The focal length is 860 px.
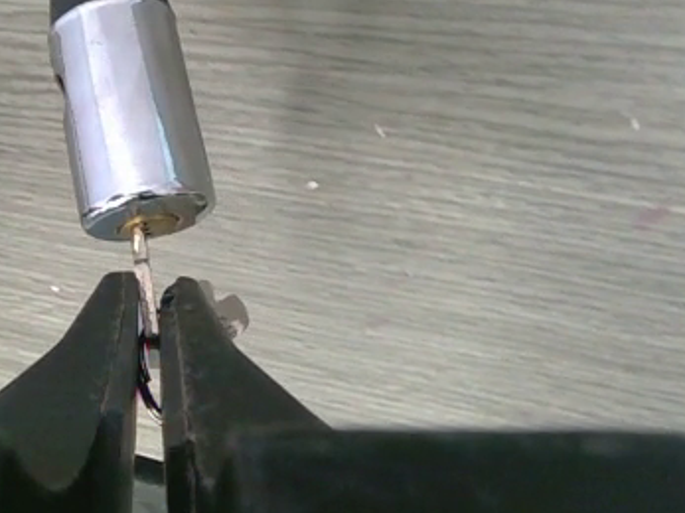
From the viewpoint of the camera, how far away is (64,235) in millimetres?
250

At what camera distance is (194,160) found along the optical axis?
0.142 m

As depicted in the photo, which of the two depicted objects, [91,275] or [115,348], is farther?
[91,275]

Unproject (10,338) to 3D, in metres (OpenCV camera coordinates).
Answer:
(-0.110, 0.028, 0.272)

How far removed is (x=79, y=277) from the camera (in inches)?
10.07

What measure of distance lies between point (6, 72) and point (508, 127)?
0.136 m

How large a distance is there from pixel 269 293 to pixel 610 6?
11.2 centimetres

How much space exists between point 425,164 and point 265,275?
5.5cm

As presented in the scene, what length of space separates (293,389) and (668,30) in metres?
0.136

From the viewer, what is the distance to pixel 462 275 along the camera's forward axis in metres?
0.230

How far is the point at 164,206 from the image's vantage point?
0.461 feet

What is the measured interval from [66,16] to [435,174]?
105 millimetres

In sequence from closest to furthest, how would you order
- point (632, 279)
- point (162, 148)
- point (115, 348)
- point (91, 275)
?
point (115, 348) < point (162, 148) < point (632, 279) < point (91, 275)

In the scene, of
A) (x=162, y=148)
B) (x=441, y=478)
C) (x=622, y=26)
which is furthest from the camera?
(x=622, y=26)

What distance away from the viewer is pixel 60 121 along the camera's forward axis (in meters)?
0.233

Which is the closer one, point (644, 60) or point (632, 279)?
point (644, 60)

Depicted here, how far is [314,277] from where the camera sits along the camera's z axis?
23.9 cm

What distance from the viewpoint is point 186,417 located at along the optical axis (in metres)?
0.086

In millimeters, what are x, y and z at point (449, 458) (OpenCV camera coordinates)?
(4, 8, 36)

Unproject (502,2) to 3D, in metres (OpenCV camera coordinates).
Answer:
(0.035, -0.057, 0.199)

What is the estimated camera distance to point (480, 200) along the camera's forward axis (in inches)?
8.67

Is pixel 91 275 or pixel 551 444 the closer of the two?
pixel 551 444
